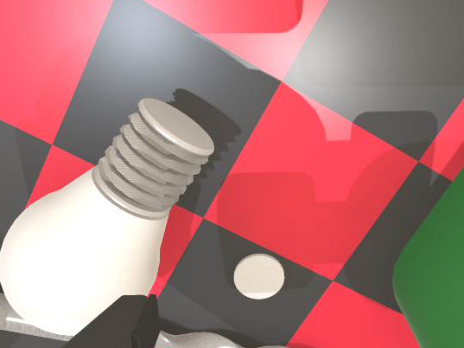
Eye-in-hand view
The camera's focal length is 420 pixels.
Can you see if the coin is left of the fingertips? Write 1 for yes and 0 for no.

1

Can you see if the bulb is left of the fingertips? Write 1 for yes and 0 for no.

1

Can you see if the point at 325,290 is left of the fingertips? Write 1 for yes and 0 for no.

0

Can you see if the point at 383,132 is left of the fingertips? Write 1 for yes and 0 for no.

0

What is the up/down distance the TCP must travel in the tool frame to align with the bulb?

Up by 1.3 centimeters

